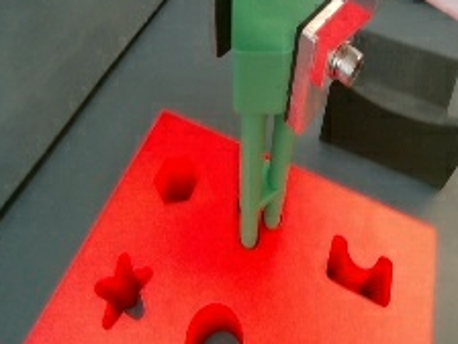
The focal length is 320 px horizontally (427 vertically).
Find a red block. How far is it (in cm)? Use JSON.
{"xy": [315, 318], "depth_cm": 19.8}
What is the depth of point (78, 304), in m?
0.205
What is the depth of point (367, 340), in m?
0.191
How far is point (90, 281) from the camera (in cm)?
21.1
